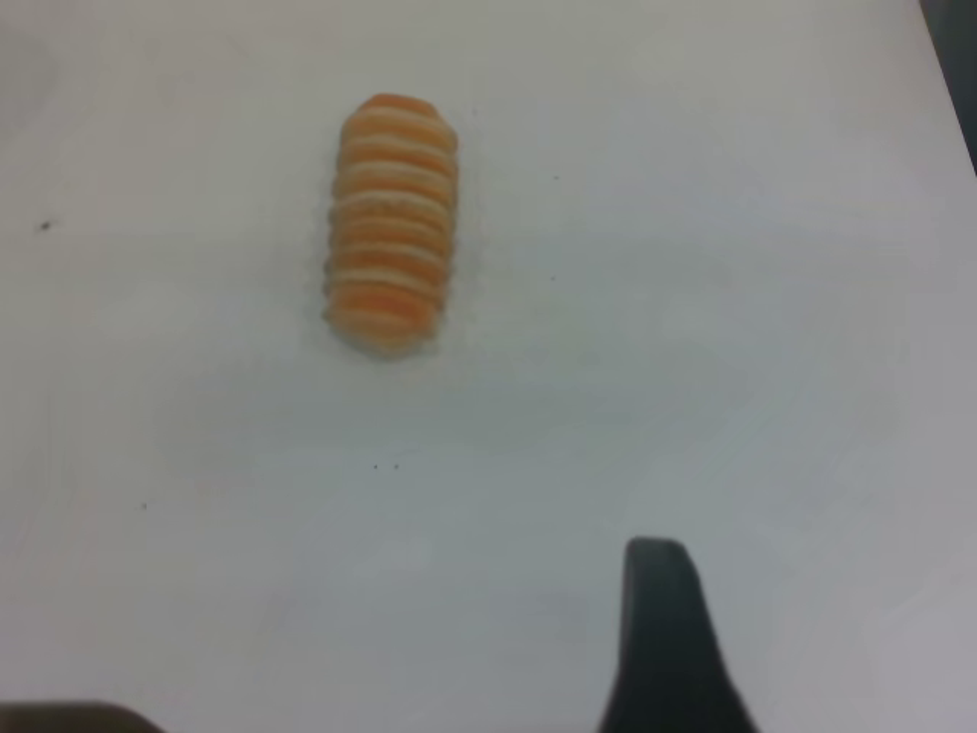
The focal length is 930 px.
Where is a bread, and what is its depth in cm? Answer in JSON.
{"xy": [394, 190], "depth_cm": 45.5}
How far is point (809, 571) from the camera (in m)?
0.42
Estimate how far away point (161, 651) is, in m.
0.40
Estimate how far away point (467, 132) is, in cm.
52.6
